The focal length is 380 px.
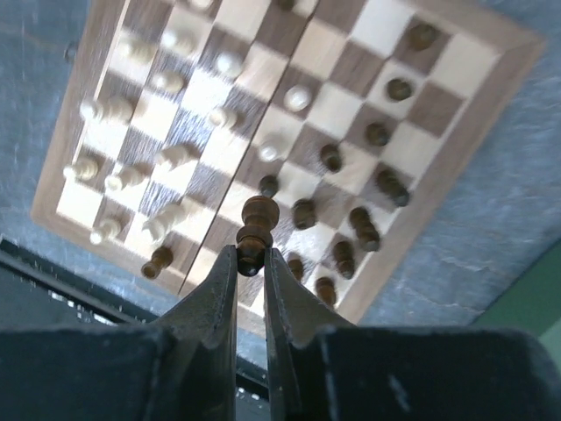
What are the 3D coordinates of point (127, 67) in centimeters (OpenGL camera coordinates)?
(-11.1, 10.4, -26.7)

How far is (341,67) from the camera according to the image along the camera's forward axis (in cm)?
25.9

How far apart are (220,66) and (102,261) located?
0.21 meters

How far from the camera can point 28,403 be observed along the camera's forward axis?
0.03 metres

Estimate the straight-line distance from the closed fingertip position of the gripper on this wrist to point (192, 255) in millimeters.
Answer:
168

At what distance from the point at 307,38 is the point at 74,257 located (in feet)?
0.91

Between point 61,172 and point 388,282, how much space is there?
0.29 meters

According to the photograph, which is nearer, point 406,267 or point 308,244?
point 308,244

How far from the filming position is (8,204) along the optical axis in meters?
0.33

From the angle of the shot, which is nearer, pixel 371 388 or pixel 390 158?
pixel 371 388

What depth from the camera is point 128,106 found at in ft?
0.89

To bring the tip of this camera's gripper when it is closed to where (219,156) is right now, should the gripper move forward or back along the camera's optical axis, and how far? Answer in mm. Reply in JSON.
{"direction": "forward", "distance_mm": 132}

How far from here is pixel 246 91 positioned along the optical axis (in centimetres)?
26.6

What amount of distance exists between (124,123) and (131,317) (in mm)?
192

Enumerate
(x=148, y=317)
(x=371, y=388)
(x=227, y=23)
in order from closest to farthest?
(x=371, y=388) → (x=227, y=23) → (x=148, y=317)

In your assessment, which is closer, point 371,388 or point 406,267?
point 371,388

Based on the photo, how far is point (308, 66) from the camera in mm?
260

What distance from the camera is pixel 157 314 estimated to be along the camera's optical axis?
13.93 inches

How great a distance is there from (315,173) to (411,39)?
4.24 inches

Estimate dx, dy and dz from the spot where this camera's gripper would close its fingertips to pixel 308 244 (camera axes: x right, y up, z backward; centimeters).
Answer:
(3.2, -0.8, -14.8)

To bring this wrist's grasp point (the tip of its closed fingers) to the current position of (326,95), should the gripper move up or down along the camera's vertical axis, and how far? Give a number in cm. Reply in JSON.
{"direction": "up", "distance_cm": 9.8}

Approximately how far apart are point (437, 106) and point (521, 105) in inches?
2.82

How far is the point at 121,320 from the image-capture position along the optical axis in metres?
0.36

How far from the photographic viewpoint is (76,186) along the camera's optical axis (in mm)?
295

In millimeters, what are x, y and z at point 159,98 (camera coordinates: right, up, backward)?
(-89, 82, -271)

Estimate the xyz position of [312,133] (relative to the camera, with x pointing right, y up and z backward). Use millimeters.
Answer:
(22, 55, -272)

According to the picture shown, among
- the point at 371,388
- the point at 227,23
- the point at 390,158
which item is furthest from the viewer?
the point at 390,158
